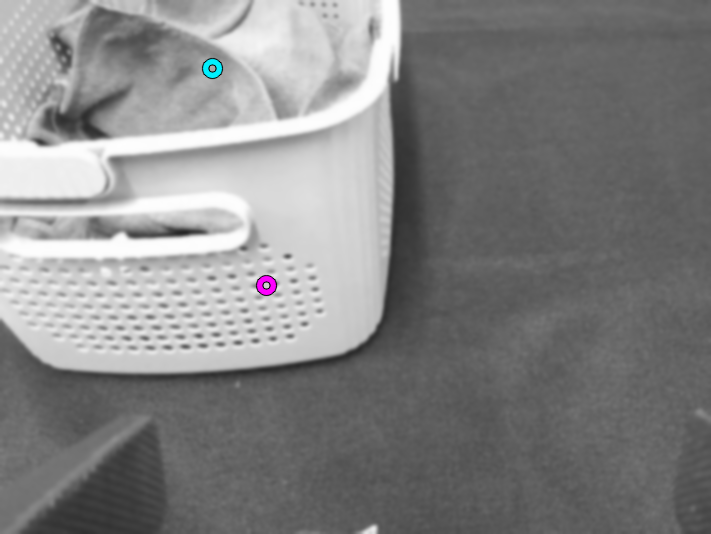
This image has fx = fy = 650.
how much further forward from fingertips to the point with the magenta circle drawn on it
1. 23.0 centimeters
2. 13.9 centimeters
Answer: 1
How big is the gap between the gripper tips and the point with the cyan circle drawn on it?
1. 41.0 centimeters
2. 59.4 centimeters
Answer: 1
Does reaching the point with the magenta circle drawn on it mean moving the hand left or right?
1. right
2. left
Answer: 2
